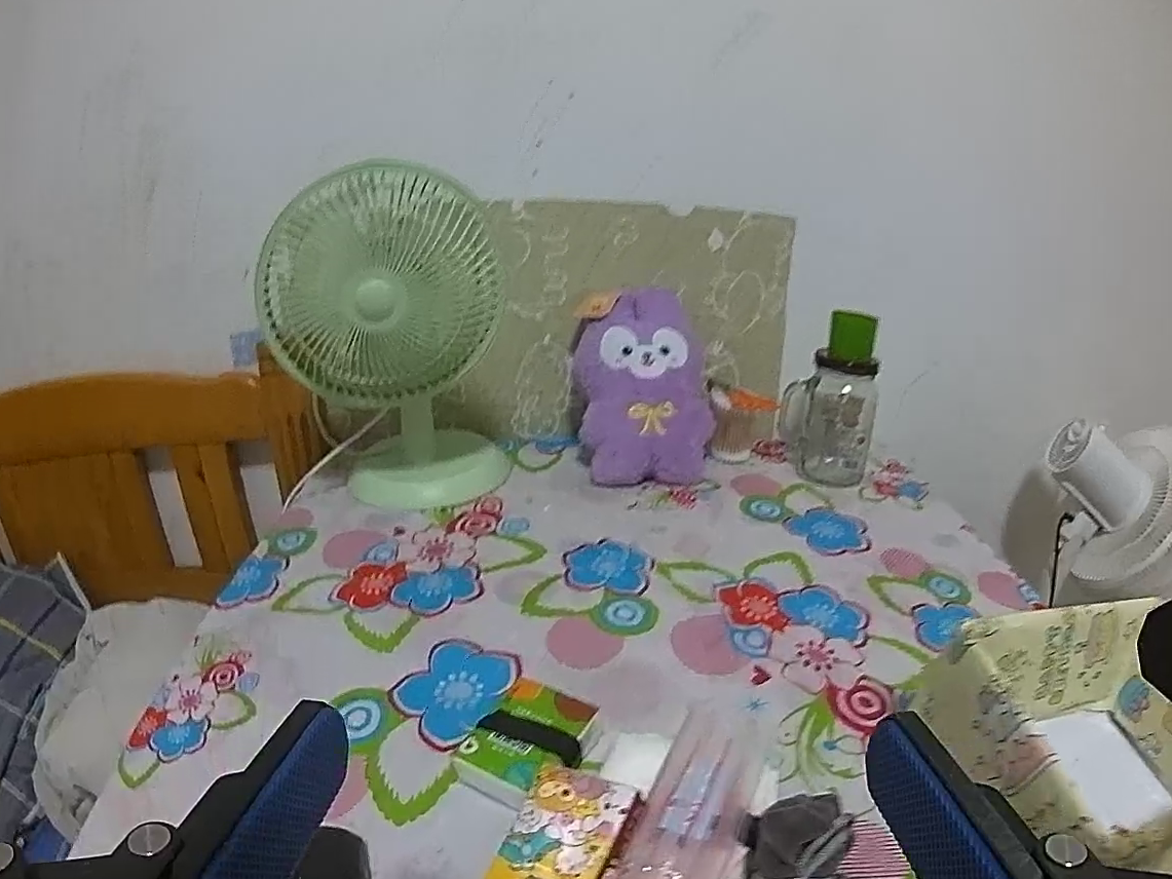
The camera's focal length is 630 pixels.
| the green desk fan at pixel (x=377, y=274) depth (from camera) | 0.44 meters |
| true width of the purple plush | 0.12 meters |
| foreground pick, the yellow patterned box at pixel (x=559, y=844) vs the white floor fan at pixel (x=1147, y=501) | the yellow patterned box |
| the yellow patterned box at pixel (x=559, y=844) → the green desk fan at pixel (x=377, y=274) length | 0.42 meters |
